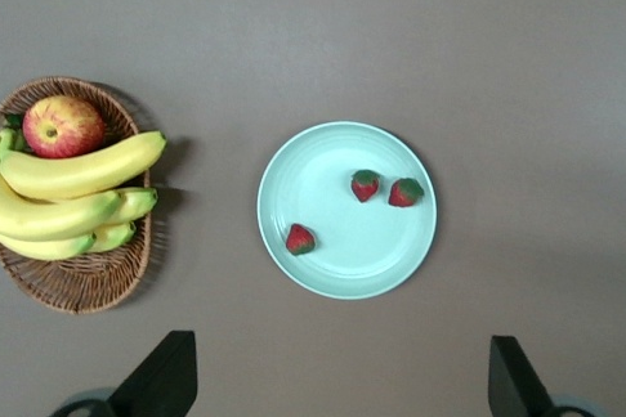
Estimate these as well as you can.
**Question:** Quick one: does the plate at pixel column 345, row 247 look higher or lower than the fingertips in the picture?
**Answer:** higher

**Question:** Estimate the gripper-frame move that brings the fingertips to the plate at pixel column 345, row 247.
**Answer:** left 2.4 cm, down 5.6 cm, forward 40.5 cm

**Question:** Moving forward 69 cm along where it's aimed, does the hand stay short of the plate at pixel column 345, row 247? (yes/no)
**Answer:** no

